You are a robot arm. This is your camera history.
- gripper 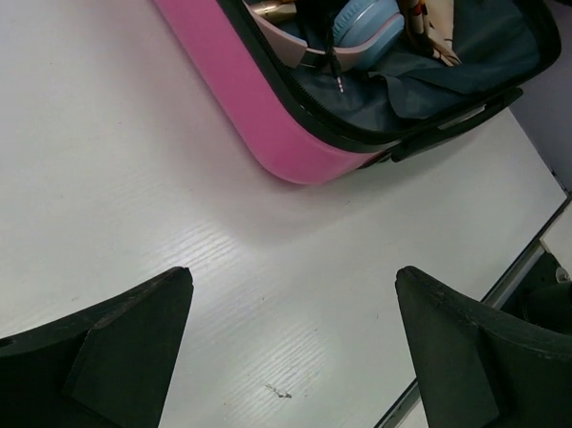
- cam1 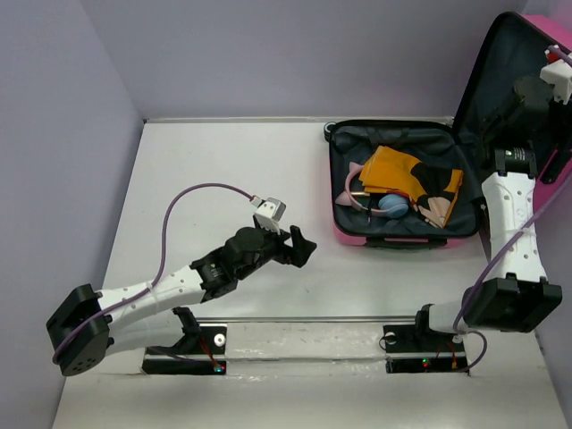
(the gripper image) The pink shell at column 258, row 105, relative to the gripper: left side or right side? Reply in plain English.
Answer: Left.
